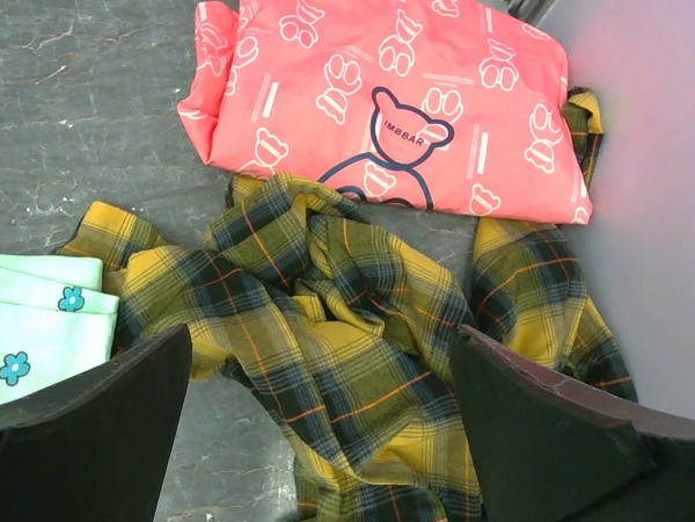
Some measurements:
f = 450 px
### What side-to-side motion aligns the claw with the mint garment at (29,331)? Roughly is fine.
left: 24 cm

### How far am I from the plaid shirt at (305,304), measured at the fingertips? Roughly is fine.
around 22 cm

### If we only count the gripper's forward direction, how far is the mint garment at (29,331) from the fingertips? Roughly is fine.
around 12 cm

